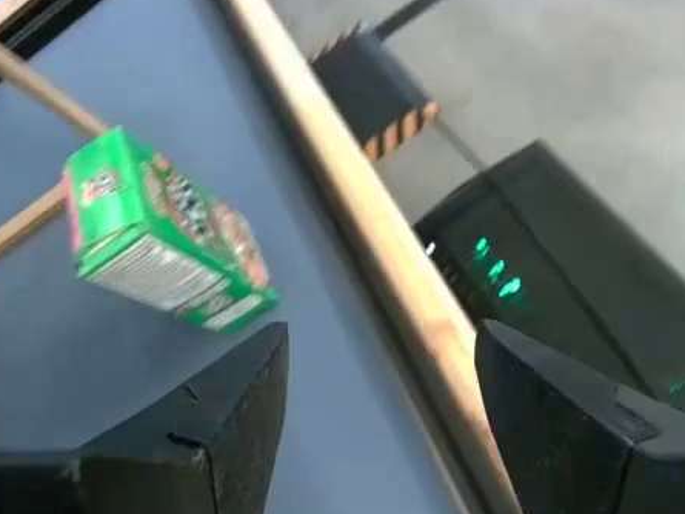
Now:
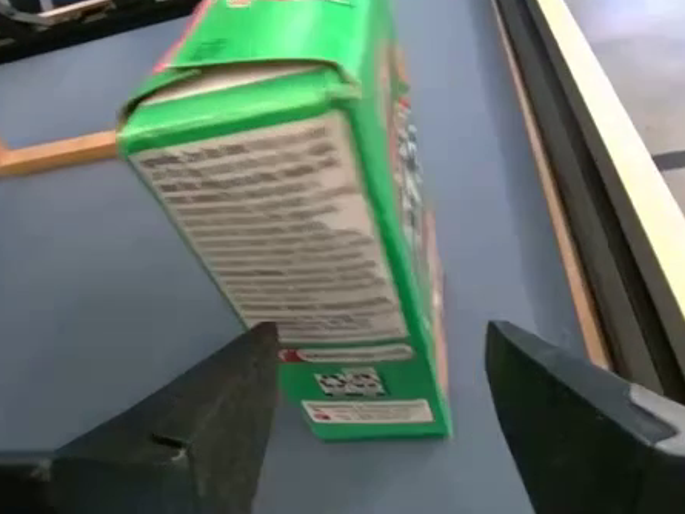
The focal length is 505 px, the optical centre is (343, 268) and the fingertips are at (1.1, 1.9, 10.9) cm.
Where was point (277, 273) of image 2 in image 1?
[158, 284]
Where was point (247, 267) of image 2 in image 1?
[146, 287]
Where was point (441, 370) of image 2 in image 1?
[260, 280]
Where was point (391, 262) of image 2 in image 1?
[196, 258]
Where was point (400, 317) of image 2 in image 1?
[214, 272]
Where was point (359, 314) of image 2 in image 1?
[197, 281]
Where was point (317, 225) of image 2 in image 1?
[161, 264]
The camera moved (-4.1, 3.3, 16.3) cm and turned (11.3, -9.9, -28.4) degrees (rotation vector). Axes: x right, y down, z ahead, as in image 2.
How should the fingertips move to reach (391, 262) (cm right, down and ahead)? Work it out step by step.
Match in image 1: (196, 258)
Lens distortion: small
Corrected for the turn = (196, 258) rotated by (-11.3, 9.9, 28.4) degrees = (281, 307)
Disparity in x = 281 − 391 = -110 px
Pixels from centre = 281 − 343 = -62 px
Depth = (focal length × move right − pixels from centre × move ahead) / disparity = (505 × (-4.1) − (-62) × 16.3) / (-110) = (-2070.5 − (-1010.6)) / (-110) = -1059.9 / (-110) = 9.6 cm
Right of the camera = (x − centre x) × depth / focal length = (391 − 343) × 9.6 / 505 = 0.9 cm
Down from the camera = (y − centre y) × depth / focal length = (262 − 268) × 9.6 / 505 = -0.1 cm
Offset = (right, down, depth) − fingertips = (0.9, -0.1, 9.6) − (1.1, 1.9, 10.9) = (-0.2, -2.0, -1.3) cm
Is that point where the fingertips would close? no
